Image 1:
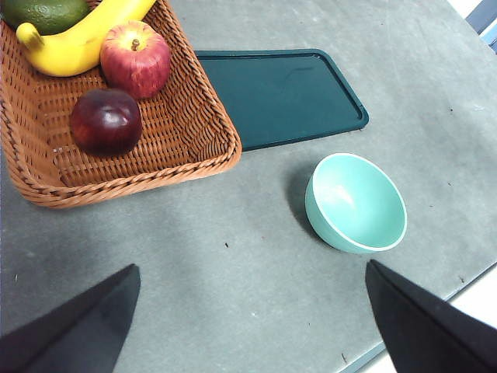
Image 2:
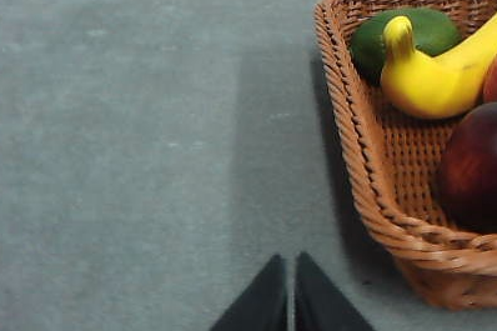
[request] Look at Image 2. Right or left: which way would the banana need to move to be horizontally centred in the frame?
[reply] Left
